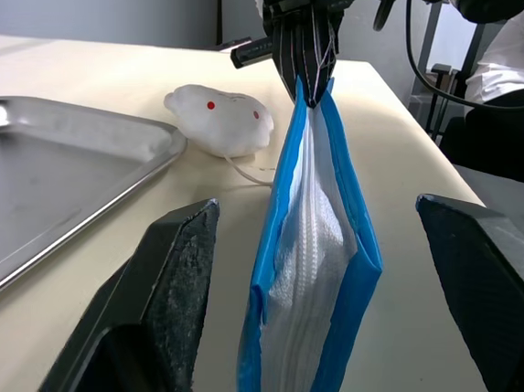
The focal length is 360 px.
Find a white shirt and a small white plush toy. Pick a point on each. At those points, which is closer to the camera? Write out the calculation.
White shirt: at (517, 62), depth ~ 107.3 cm
Small white plush toy: at (228, 124), depth ~ 26.3 cm
Comparison: 26.3 < 107.3
Answer: small white plush toy
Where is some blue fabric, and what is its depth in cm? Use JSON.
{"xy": [364, 269], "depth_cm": 9.2}
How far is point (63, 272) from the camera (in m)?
0.17
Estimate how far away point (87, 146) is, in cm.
29.4
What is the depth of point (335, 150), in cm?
14.8
